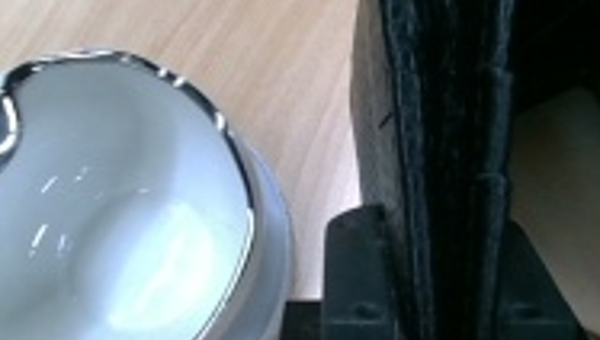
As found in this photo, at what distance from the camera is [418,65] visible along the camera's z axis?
8.6cm

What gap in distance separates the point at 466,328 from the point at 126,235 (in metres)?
0.28

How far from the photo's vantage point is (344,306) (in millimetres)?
85

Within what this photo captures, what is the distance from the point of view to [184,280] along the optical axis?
0.33m

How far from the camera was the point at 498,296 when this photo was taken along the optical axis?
8.0cm

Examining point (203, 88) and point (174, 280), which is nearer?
point (174, 280)

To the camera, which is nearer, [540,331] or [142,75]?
[540,331]

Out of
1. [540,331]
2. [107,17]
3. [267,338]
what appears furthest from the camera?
[107,17]

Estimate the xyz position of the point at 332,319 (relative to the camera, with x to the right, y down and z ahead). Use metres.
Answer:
(0.004, 0.018, 0.081)

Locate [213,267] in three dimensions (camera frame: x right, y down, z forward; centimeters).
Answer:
(-4.0, 4.7, 32.8)

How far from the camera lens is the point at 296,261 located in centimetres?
33.9

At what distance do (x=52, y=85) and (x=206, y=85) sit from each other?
0.12 meters

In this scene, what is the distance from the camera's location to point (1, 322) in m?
0.29

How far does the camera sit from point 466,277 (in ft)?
0.27

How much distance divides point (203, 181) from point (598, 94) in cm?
24.3

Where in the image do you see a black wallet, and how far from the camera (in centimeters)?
(502, 46), 8.0 centimeters

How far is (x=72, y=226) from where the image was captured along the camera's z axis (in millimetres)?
337

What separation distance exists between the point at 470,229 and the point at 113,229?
280 millimetres
